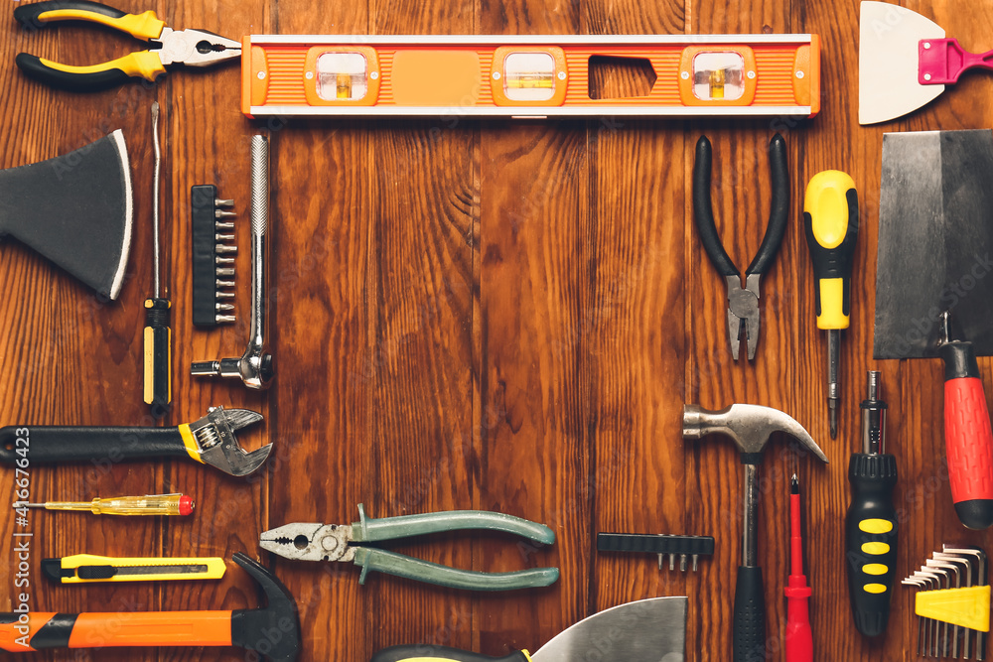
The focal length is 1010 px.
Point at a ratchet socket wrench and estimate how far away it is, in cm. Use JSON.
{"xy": [257, 346], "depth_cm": 70.1}
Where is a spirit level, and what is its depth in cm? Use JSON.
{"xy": [527, 74], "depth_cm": 70.3}
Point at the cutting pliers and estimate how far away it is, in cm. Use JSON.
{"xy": [399, 563], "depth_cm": 68.4}
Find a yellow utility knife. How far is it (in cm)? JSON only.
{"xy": [129, 568], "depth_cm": 70.6}
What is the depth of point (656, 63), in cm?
70.1
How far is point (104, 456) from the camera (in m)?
0.70
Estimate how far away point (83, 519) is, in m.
0.71
